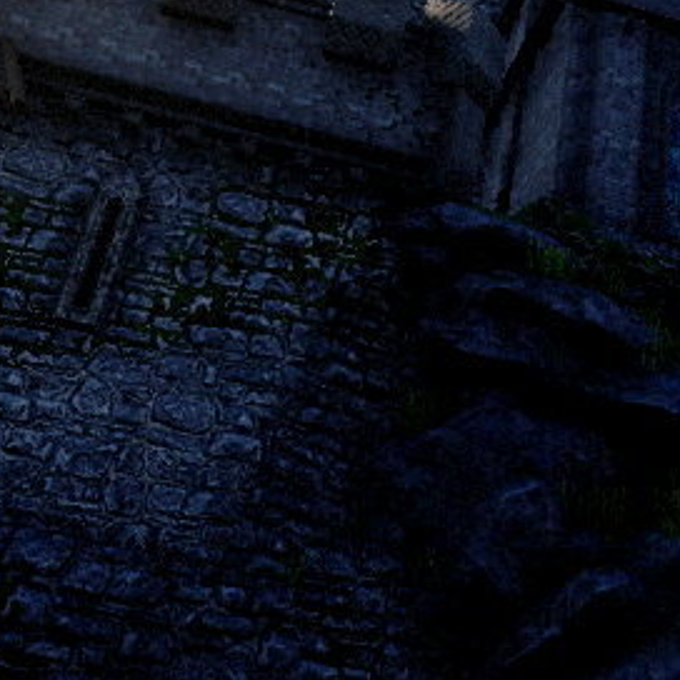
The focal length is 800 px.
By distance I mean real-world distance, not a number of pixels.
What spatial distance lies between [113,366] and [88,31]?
19.5 ft

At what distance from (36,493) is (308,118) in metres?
7.36

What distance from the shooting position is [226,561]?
12473 millimetres

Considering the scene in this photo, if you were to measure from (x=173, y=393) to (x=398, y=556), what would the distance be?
4.24m

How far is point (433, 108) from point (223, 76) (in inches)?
152

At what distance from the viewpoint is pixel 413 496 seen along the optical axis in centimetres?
1250

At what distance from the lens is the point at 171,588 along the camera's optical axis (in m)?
12.2

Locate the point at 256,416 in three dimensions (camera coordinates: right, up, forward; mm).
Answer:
(-1264, -1102, 13084)

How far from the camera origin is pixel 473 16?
1435 cm

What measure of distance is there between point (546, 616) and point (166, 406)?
6.34 metres

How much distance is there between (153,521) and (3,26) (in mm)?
8673

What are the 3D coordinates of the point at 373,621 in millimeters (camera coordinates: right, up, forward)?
(545, -3886, 12064)

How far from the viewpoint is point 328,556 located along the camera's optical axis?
12.4 m

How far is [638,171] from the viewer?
14.9 m

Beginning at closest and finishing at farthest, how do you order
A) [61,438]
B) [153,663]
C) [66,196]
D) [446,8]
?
1. [153,663]
2. [61,438]
3. [66,196]
4. [446,8]

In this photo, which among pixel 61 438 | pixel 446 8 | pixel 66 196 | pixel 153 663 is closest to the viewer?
pixel 153 663

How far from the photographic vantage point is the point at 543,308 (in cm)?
1229

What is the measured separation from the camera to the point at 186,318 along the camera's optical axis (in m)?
13.3

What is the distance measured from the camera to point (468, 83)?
1444cm

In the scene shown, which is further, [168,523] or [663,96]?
[663,96]

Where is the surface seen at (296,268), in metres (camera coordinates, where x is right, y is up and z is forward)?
(-0.70, 1.30, 13.71)

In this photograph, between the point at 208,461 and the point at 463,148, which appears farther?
the point at 463,148

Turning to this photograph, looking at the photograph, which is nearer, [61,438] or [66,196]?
[61,438]
